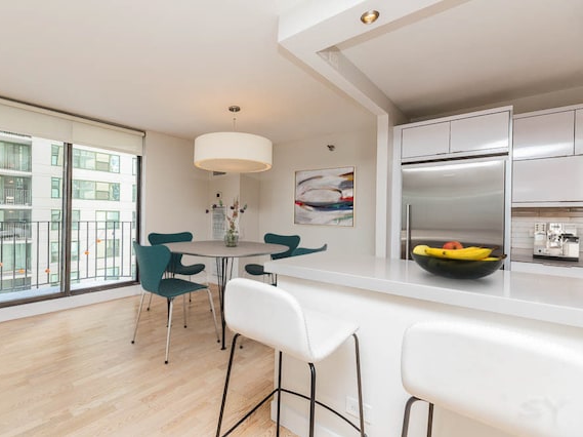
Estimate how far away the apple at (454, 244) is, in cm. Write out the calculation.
Endpoints: (442, 245), (463, 245)
Actual size: about 8.6 cm
Apparent size = 463 - 442 = 21 px
Focal length: about 300 px
Distance from the camera = focal length * actual size / apparent size = 300 * 8.6 / 21 = 122.9 cm
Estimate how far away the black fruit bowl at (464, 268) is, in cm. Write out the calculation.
Endpoints: (412, 258), (504, 259)
Actual size: about 34.1 cm
Apparent size = sqrt((504 - 412)^2 + (259 - 258)^2) = 92 px
Distance from the camera = focal length * actual size / apparent size = 300 * 34.1 / 92 = 111.2 cm
